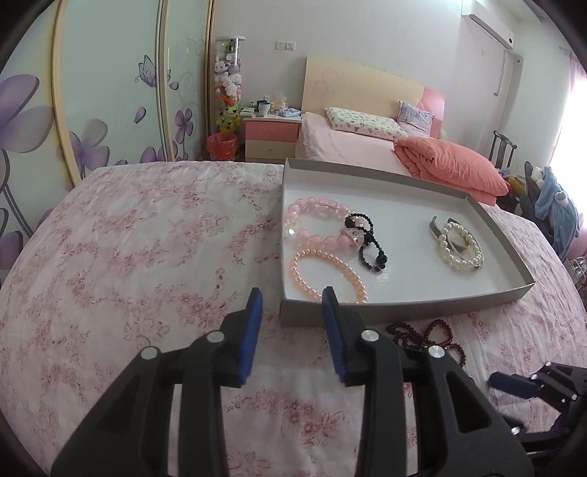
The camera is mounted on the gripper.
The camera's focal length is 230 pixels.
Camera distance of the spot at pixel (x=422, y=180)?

Around 295 mm.

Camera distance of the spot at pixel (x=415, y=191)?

Around 301 mm.

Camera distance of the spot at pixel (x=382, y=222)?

Around 253 mm.

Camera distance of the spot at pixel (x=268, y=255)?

Around 200 mm.

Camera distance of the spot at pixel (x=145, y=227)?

Around 207 mm.

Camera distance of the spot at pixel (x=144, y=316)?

Around 139 mm.

